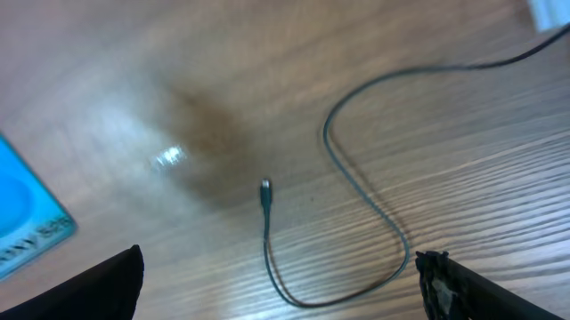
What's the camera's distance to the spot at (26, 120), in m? 0.388 meters.
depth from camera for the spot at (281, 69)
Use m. 0.309 meters.
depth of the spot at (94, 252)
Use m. 0.405 meters.
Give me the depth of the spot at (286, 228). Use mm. 341 millimeters.
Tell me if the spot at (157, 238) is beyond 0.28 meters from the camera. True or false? True.
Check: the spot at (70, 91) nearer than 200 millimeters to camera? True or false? False.
